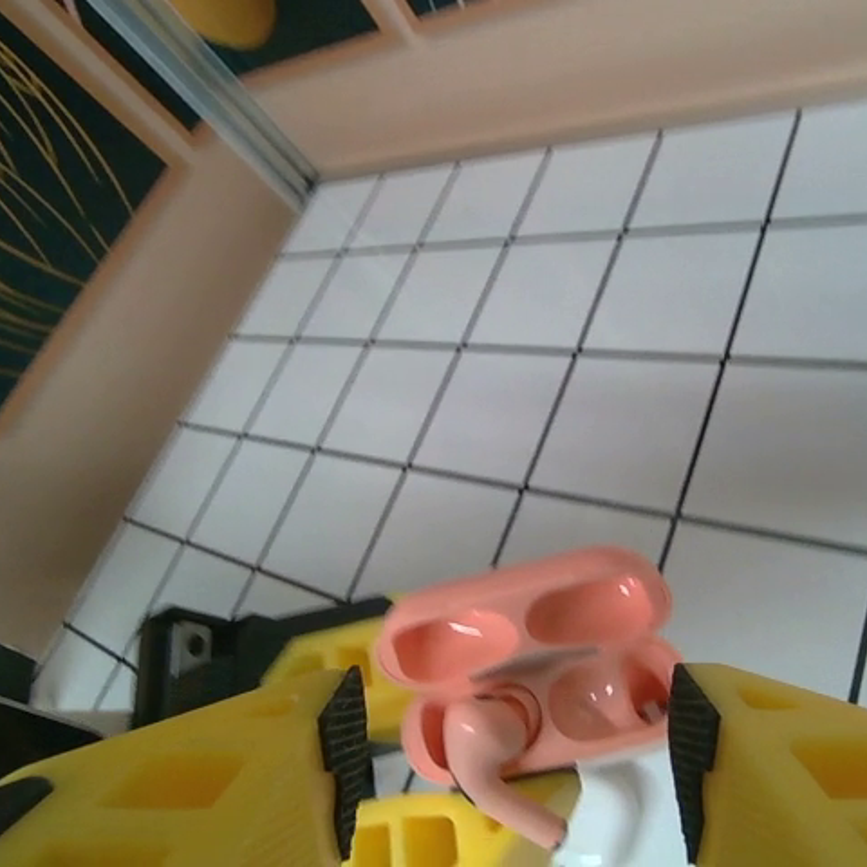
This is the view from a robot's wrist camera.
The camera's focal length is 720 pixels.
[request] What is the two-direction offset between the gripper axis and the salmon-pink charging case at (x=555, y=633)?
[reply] 0.9cm to the right / 2.8cm down
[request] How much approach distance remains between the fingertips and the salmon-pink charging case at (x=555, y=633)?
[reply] 4.5cm
